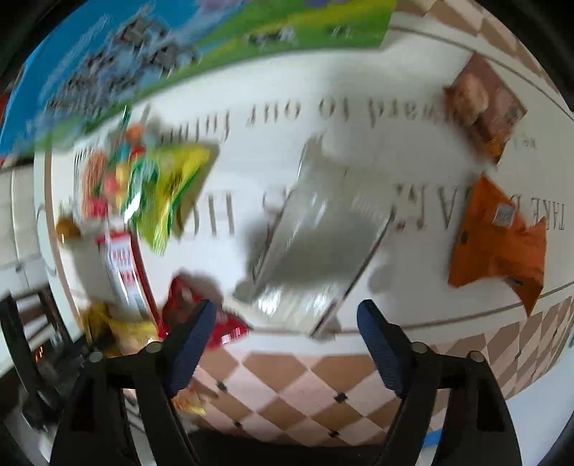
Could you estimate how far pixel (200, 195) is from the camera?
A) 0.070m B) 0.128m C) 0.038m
B
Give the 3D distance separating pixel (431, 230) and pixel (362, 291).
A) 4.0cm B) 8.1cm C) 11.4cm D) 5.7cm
D
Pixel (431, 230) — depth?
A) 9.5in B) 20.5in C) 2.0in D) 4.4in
D
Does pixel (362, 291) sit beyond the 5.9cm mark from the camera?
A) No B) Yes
B
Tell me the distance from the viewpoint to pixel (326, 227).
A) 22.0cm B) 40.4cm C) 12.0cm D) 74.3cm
C
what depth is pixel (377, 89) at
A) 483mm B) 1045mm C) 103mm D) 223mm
C
